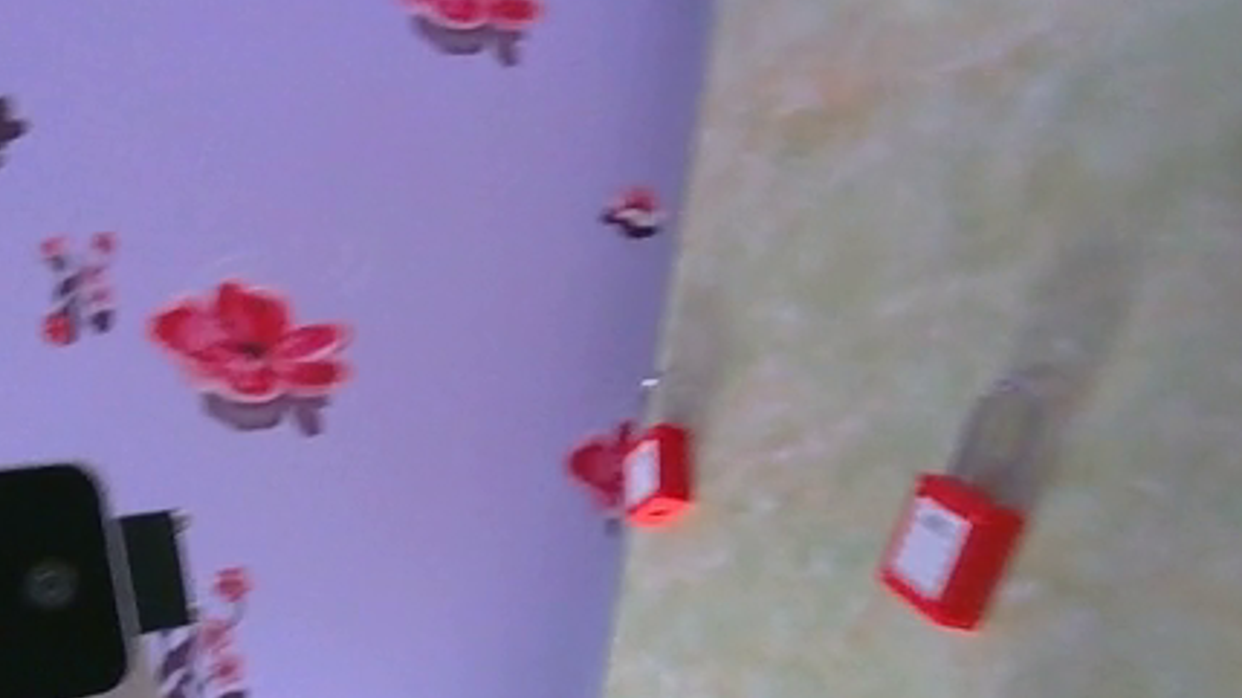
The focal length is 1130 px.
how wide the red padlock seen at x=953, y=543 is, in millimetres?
36
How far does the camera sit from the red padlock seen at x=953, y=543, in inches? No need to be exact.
15
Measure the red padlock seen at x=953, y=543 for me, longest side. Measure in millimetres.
87
